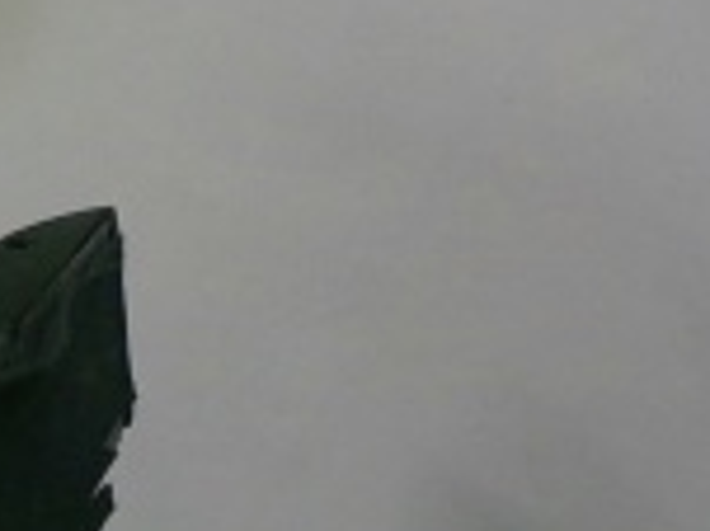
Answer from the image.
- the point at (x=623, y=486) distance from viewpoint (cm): 14.9
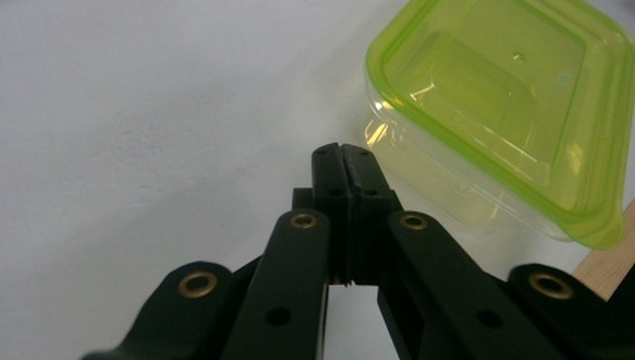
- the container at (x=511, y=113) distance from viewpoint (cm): 19.8
